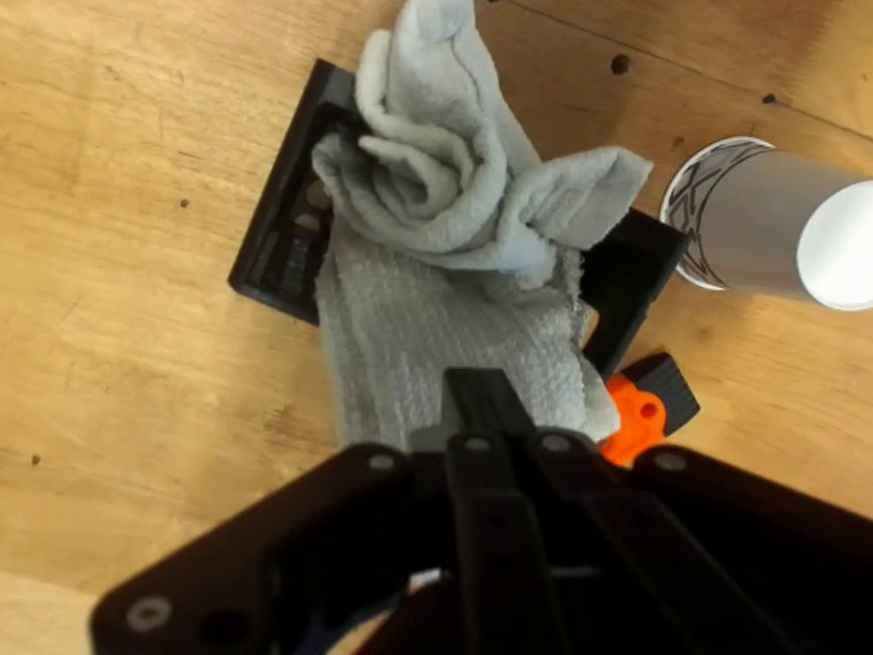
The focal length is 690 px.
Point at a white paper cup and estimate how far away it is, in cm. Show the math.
Position in the image: (806, 232)
Endpoints: (773, 294), (815, 163)
Apparent size = √((815 − 773)² + (294 − 163)²) = 138 px
Real size ≈ 5.6 cm
Depth = focal length × real size / apparent size = 690 × 5.6 / 138 = 28.0 cm
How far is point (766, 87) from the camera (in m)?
0.340
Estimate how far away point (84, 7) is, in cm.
32.1
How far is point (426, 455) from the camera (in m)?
0.133
